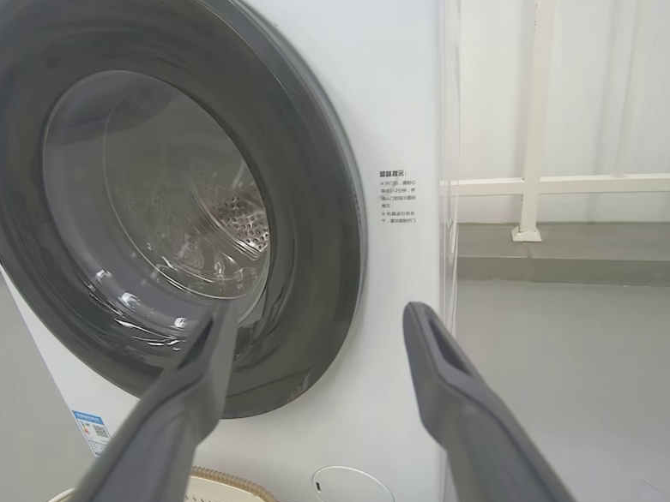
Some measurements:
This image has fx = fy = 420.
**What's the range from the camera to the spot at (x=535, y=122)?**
Around 1.137 m

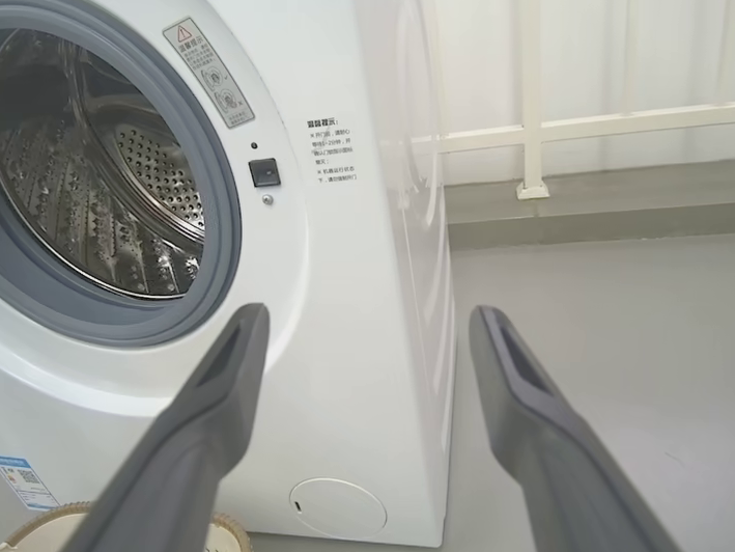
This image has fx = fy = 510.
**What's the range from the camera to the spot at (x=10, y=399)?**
Around 0.583 m

